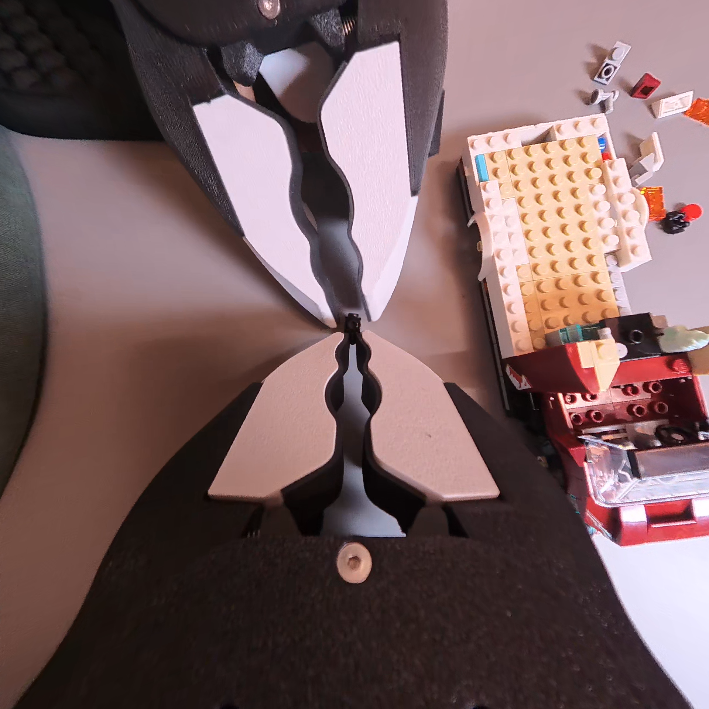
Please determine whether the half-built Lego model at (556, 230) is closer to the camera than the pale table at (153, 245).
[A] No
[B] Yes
B
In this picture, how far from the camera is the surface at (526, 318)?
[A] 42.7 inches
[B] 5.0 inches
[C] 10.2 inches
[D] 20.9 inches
B
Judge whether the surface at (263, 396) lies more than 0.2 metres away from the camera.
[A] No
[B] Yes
A
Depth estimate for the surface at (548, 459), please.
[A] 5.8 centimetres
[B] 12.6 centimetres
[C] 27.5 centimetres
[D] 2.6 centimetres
B
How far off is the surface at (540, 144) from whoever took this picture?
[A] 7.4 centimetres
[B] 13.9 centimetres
B
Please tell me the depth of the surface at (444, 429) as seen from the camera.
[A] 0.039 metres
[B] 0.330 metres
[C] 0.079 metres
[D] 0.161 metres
C
